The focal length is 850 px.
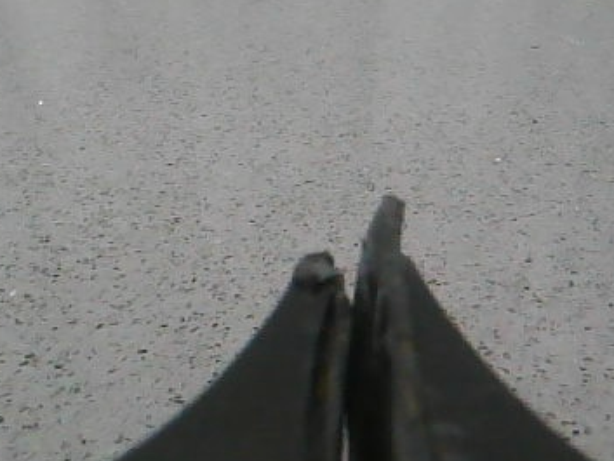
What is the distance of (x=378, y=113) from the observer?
0.47 m

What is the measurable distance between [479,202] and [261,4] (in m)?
0.39

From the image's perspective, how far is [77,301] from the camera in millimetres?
303

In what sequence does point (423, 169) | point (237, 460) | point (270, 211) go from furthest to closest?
point (423, 169) > point (270, 211) > point (237, 460)

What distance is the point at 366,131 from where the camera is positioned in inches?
17.42

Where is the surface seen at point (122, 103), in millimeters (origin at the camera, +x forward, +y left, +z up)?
(484, 104, 72)

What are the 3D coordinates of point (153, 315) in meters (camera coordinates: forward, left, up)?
(0.295, 0.051, -0.028)

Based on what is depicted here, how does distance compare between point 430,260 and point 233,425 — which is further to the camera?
point 430,260

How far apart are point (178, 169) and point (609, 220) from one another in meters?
0.19

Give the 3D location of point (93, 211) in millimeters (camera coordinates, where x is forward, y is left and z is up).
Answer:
(364, 89, 9)

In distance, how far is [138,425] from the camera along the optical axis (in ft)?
0.81

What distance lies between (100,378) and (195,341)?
31mm

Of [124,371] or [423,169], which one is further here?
[423,169]

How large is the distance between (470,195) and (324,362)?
0.29m

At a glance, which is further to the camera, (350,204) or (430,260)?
(350,204)

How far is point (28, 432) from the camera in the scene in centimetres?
24.8

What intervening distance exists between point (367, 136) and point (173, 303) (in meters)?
0.17

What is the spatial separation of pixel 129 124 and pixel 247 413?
0.40m

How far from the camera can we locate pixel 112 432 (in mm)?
247

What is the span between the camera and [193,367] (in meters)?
0.27

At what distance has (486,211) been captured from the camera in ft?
1.19

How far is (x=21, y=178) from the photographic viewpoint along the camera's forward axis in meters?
0.40

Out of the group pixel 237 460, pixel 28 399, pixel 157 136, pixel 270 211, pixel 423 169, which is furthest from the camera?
pixel 157 136
